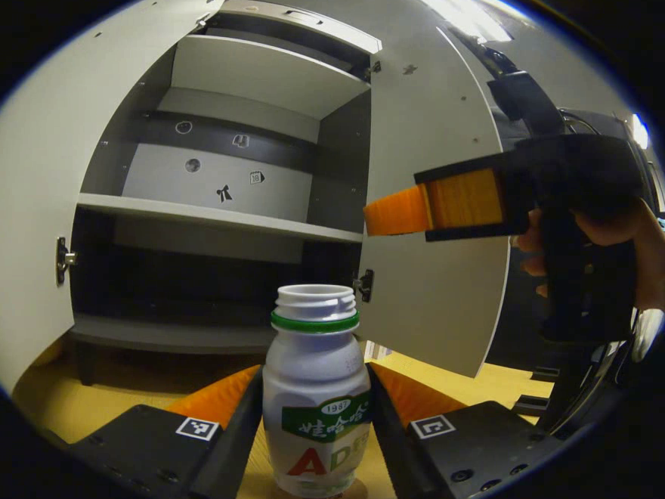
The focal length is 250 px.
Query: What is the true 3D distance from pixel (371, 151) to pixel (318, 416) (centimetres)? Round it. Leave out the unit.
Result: 50
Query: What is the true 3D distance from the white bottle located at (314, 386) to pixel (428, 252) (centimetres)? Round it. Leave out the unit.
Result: 28
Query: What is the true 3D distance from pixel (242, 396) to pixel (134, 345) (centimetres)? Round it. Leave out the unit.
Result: 25
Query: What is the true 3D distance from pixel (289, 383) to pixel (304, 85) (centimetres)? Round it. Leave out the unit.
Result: 71
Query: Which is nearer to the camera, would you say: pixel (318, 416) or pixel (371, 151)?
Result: pixel (318, 416)
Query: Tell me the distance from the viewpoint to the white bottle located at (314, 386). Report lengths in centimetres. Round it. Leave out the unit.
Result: 8
